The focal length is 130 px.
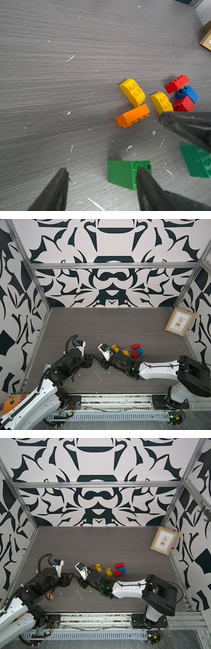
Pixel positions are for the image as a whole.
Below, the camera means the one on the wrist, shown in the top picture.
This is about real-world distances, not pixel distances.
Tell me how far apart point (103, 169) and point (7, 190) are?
13.9 cm

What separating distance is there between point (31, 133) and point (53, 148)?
0.135 feet

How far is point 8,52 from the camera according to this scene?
0.228m

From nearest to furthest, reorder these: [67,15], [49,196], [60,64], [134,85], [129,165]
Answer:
[49,196]
[129,165]
[60,64]
[134,85]
[67,15]

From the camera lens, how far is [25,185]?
0.179 m

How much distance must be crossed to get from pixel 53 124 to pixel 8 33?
18.9 cm

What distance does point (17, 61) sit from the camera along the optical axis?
0.229m

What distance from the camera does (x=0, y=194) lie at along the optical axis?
166 mm

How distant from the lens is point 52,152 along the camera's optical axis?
206mm

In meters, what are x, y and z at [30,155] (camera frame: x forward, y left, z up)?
(0.193, 0.111, -0.069)

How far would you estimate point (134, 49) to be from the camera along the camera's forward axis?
372 millimetres

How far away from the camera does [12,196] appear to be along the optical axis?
17.0cm

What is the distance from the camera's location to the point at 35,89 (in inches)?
8.89

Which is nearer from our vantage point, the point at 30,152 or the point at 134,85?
the point at 30,152

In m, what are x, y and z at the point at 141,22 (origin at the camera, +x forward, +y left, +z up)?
(0.434, -0.119, 0.258)

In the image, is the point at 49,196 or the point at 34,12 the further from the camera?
the point at 34,12

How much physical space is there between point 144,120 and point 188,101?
129 mm
